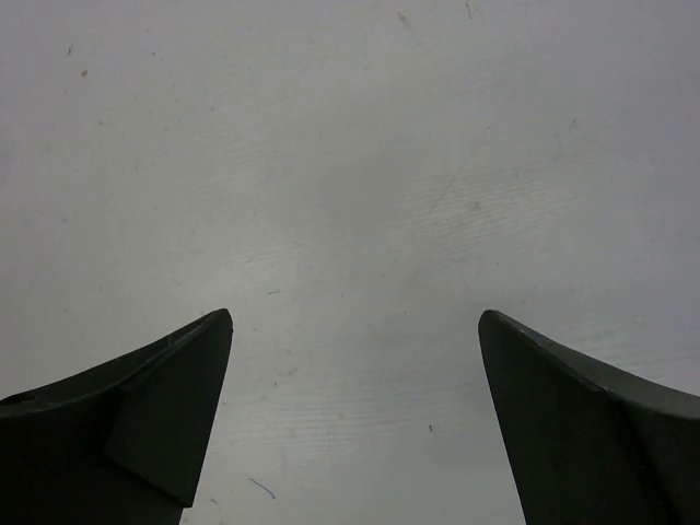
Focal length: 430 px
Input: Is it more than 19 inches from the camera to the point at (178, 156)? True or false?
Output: false
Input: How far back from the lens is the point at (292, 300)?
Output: That's 12.0 inches.
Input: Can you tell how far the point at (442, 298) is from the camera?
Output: 10.8 inches or so.
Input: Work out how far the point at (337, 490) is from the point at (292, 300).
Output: Looks like 5.3 inches.
